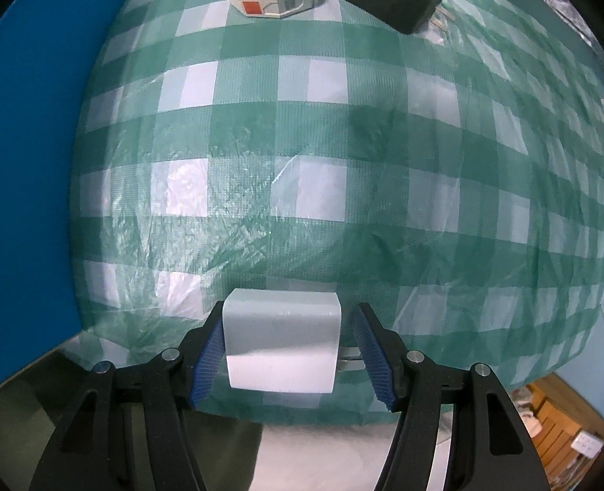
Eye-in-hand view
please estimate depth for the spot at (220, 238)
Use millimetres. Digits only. 111
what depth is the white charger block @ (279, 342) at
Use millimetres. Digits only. 100
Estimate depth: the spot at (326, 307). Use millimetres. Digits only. 100
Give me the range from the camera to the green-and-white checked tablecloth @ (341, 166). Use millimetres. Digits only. 106
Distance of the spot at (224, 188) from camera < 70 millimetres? No.
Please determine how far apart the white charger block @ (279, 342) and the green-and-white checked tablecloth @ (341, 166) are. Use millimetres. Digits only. 81
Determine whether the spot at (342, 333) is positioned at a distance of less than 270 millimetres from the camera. Yes.
